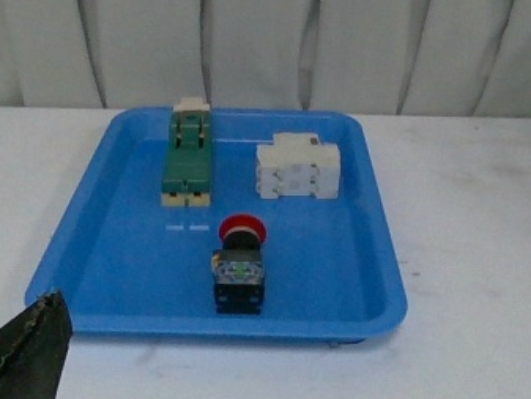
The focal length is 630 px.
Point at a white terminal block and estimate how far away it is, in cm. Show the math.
Location: (298, 167)
Endpoints: (257, 164), (339, 166)
Apparent size = √((339 - 257)² + (166 - 164)²) = 82 px
Physical size ≈ 7.6 cm
Depth = focal length · physical size / apparent size = 630 · 7.6 / 82 = 58.4 cm
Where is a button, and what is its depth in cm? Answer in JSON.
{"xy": [237, 265], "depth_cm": 45.8}
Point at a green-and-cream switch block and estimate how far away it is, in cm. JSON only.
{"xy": [186, 161], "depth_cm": 59.6}
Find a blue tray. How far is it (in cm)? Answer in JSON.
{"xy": [123, 224], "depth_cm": 55.3}
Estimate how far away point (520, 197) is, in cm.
59.9
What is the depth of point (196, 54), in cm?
71.3
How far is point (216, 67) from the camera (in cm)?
71.8
